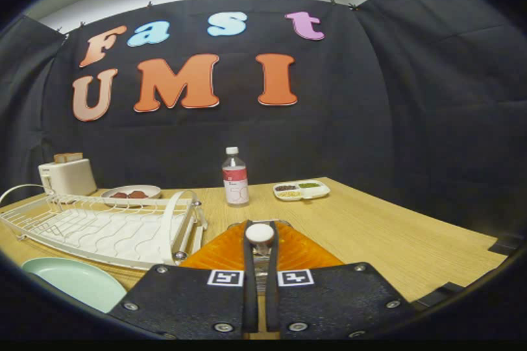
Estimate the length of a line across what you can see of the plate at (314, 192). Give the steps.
Physical span ≈ 16.4 cm
Edges: (273, 193), (328, 187)
Span in the image = √((328 − 273)² + (193 − 187)²) = 55 px
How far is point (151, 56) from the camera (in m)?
0.74
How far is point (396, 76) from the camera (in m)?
0.76
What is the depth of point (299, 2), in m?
0.79
